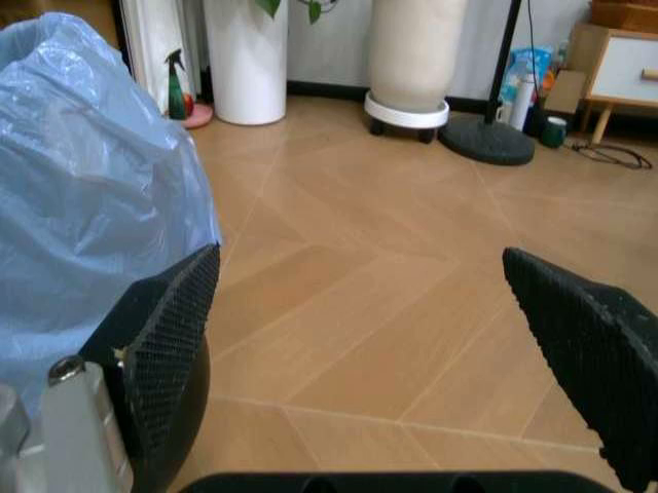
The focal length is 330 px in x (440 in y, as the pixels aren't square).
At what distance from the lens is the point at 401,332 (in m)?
0.70

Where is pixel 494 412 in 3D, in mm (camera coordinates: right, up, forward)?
(300, -219, 592)

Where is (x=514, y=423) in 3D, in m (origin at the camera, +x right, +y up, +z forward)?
(0.331, -0.230, 0.580)

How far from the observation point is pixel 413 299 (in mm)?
778

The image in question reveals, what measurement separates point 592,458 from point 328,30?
1777 millimetres

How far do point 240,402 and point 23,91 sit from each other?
0.52 meters

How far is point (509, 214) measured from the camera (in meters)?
1.09

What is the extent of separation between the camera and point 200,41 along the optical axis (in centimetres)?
182.0

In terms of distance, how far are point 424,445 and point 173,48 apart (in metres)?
1.56

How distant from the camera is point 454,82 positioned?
1846 millimetres

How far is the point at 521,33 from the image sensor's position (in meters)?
1.70

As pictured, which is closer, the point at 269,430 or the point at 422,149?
the point at 269,430

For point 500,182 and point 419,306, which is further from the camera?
point 500,182

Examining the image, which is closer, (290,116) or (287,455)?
(287,455)

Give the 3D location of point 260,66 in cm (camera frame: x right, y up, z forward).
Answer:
(-28.5, 59.7, 144.7)

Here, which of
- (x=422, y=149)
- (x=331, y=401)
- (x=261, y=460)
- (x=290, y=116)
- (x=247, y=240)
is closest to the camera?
(x=261, y=460)

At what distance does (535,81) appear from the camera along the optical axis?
1588mm

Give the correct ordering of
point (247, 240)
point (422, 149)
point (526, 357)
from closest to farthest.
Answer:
1. point (526, 357)
2. point (247, 240)
3. point (422, 149)

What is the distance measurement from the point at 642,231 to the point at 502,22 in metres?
1.06

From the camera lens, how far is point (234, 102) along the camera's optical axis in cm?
149.1

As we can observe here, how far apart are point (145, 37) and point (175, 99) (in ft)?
0.72

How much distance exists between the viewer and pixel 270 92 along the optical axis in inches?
59.79

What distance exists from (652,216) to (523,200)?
16.91 inches
